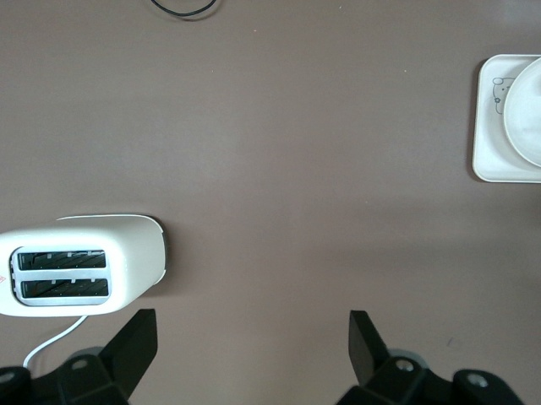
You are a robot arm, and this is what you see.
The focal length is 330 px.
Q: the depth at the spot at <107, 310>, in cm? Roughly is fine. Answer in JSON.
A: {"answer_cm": 47}
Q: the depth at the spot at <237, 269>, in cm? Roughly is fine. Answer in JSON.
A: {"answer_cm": 61}
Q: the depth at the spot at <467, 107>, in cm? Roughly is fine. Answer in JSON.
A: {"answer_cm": 58}
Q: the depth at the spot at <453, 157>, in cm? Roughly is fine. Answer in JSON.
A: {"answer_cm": 59}
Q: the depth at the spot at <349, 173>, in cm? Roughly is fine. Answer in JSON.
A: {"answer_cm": 59}
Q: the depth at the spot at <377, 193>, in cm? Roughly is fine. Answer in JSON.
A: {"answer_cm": 59}
